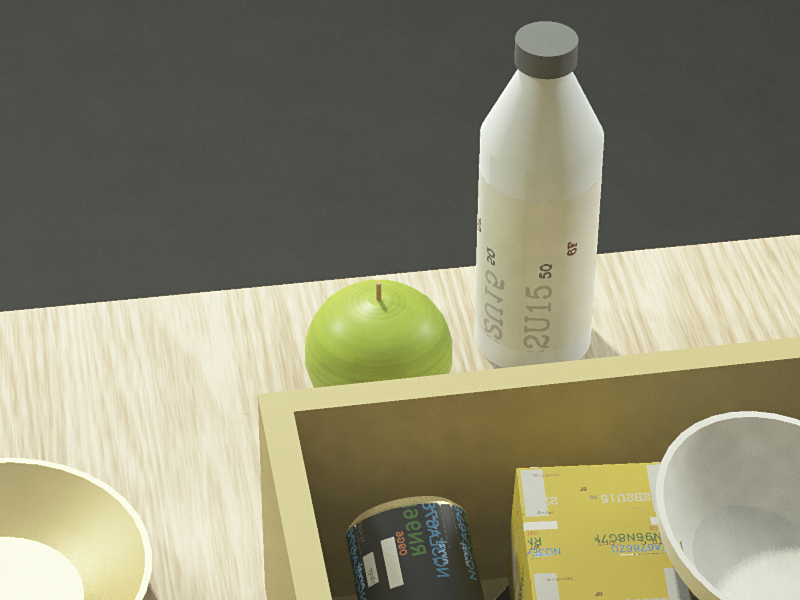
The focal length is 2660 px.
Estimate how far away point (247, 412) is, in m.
1.331
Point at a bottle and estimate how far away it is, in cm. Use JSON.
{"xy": [538, 208], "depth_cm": 128.8}
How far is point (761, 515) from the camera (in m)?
1.138
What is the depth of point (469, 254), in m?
2.427
